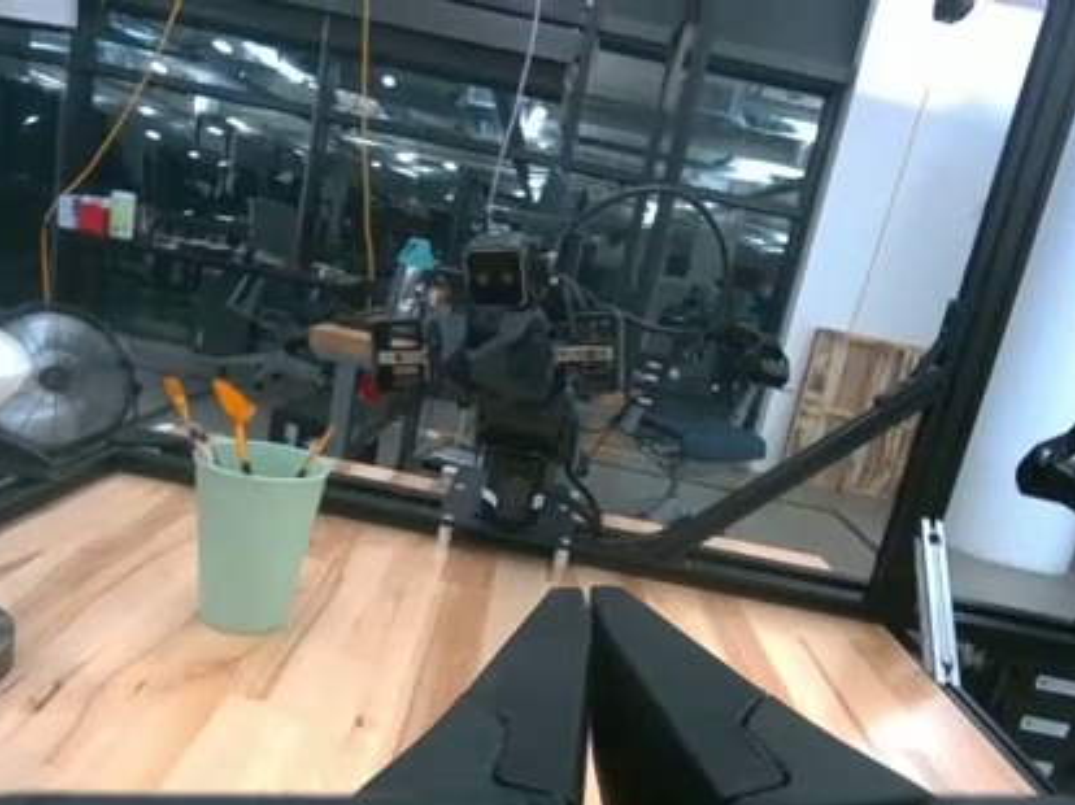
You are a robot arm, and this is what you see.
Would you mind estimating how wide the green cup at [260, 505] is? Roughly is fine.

7 cm

